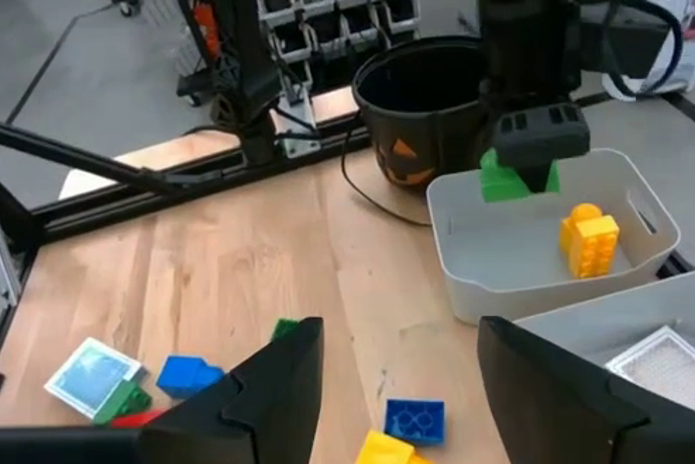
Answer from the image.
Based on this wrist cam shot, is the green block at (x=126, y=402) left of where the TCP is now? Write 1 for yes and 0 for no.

1

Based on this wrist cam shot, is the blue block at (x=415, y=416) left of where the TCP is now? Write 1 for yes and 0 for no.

0

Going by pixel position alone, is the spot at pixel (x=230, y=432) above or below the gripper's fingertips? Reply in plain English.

In the 2D image, the spot at pixel (x=230, y=432) is below the gripper's fingertips.

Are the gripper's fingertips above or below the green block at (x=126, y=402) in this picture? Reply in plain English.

In the picture, the gripper's fingertips are above the green block at (x=126, y=402).

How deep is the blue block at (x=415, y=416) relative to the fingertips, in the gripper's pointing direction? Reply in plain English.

The approach depth from the fingertips to the blue block at (x=415, y=416) is about 210 millimeters.

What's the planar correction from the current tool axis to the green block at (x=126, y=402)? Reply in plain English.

The in-plane displacement from the gripper axis to the green block at (x=126, y=402) amounts to 228 millimeters left and 223 millimeters down.

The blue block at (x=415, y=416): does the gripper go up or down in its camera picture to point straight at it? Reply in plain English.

The gripper, to aim squarely at the blue block at (x=415, y=416), must move in the image down.

